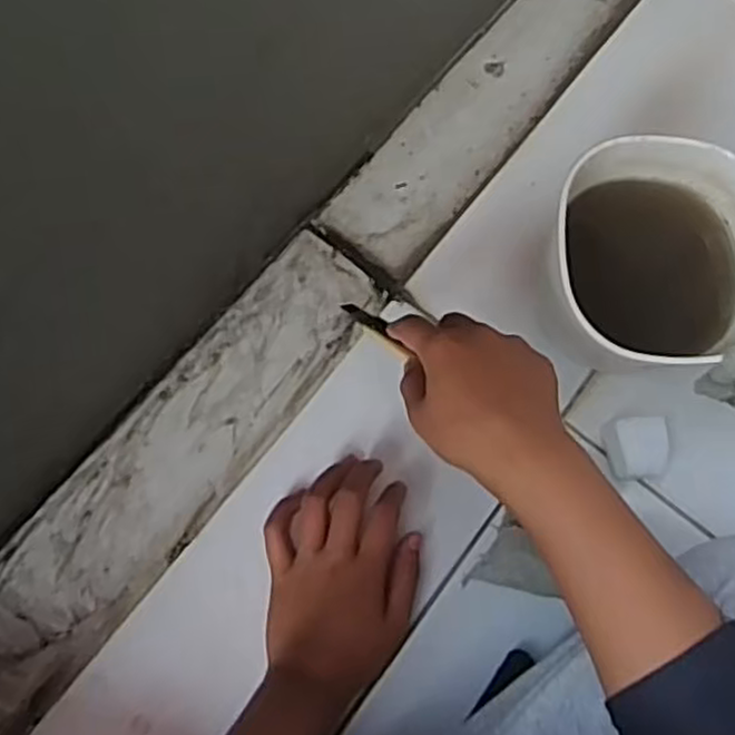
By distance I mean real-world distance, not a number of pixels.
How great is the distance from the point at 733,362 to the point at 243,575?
0.338 m

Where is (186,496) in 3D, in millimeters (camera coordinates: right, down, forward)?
(-120, 83, 572)

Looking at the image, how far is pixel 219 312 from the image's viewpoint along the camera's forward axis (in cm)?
59.7

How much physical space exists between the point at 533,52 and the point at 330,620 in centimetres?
46.5

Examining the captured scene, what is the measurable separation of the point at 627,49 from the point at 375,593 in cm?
46.7

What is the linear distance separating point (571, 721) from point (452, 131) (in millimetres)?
421

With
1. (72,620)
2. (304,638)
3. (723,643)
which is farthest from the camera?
(72,620)

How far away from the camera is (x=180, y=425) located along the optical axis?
1.909 ft

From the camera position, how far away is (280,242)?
597 mm

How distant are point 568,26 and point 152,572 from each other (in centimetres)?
53.4

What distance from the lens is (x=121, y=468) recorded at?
0.577m

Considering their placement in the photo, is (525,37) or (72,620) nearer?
(72,620)

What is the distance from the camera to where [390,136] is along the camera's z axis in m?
0.623

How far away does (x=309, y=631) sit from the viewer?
504mm

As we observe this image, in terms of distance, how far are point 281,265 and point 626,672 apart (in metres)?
0.363

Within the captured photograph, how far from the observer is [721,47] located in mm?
621

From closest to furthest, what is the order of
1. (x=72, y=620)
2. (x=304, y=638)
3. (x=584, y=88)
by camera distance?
(x=304, y=638), (x=72, y=620), (x=584, y=88)

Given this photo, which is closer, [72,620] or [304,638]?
[304,638]

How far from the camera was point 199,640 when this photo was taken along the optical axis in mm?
549

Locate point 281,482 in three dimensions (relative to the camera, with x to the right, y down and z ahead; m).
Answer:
(-0.056, 0.074, 0.561)

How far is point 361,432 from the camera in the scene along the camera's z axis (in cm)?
56.8

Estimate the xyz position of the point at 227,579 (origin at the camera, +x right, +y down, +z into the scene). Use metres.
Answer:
(-0.088, 0.133, 0.552)

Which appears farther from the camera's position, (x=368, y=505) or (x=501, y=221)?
(x=501, y=221)
